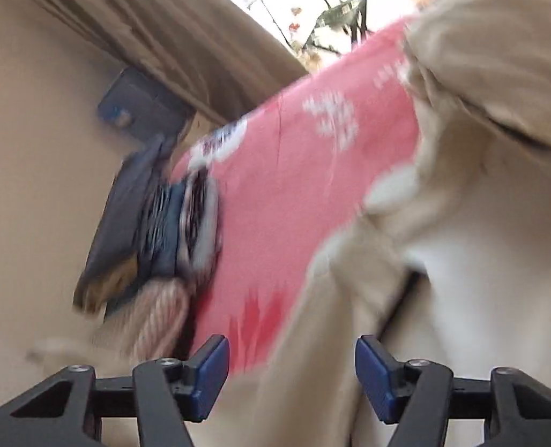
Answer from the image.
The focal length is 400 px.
Of the curtain seen at x=121, y=16 and the jacket seen at x=525, y=267, the camera is farther from the curtain.
In this image, the depth of point x=417, y=74 is roughly 0.37 metres.
Relative to the camera, the blanket seen at x=299, y=176 sits at a depth of 0.56 metres.
In the comparison between point x=42, y=130 and point x=498, y=201, the closer to the camera is point x=498, y=201.
